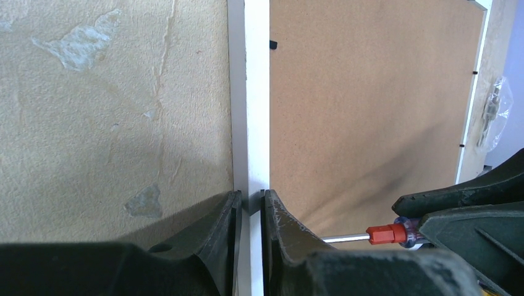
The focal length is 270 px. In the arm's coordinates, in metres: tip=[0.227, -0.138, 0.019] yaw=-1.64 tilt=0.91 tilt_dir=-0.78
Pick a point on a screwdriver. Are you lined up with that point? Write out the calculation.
Screwdriver: pixel (399, 232)
Spot straight below the gripper: (252, 195)
Gap right in the picture ≈ 0.082 m
Gap up in the picture ≈ -0.031 m
Picture right, in the arm's axes = (cos(yaw), sin(yaw)) = (cos(-1.64), sin(-1.64)) = (-0.069, -0.998)
Picture up, in the arm's axes = (-sin(yaw), cos(yaw)) = (0.998, -0.069)
Move = gap right × picture right + gap up × picture up = 0.082 × (-0.069, -0.998) + (-0.031) × (0.998, -0.069) = (-0.037, -0.080) m
New position = tip + move = (0.227, -0.138) + (-0.037, -0.080) = (0.190, -0.218) m
Distance to move = √((-0.037)² + (-0.080)²) = 0.088 m
Lined up (within 0.02 m)? 0.088 ≥ 0.02, so no
